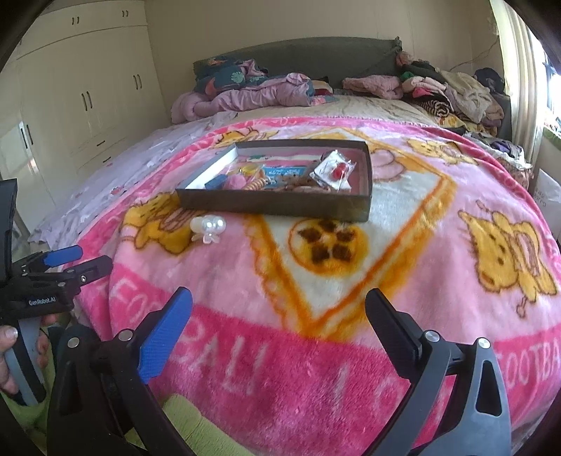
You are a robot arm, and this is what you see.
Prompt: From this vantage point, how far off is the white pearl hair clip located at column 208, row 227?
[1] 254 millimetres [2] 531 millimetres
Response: [1] 254 millimetres

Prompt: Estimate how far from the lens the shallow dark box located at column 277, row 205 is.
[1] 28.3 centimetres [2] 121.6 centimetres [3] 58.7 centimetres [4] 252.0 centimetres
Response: [1] 28.3 centimetres

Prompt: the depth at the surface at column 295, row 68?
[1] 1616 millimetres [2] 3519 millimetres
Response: [1] 1616 millimetres

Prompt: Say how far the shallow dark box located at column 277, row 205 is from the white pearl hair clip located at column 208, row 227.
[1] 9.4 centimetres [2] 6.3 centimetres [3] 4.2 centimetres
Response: [1] 9.4 centimetres

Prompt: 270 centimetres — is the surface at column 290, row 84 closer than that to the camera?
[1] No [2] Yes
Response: [2] Yes

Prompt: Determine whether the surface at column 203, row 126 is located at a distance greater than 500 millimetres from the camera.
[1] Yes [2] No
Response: [1] Yes

